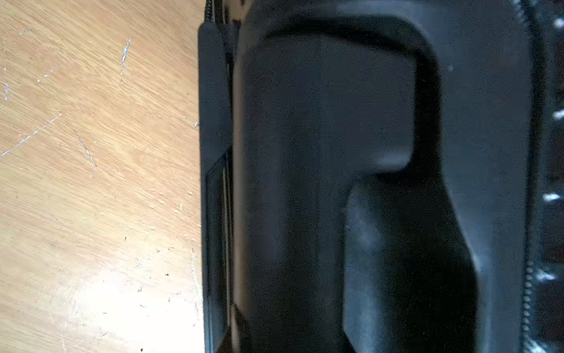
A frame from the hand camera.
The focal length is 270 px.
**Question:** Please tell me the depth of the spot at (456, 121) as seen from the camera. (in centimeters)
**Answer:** Around 6.7 centimeters.

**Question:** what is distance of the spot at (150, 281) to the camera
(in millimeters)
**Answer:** Somewhere near 242 millimeters.

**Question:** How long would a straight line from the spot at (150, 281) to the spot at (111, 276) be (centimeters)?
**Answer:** Just about 3.3 centimeters.

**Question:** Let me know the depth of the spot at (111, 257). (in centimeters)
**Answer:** Close to 23.2 centimeters.

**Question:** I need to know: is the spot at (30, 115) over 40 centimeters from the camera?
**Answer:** No

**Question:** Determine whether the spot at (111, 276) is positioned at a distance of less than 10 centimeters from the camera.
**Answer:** No

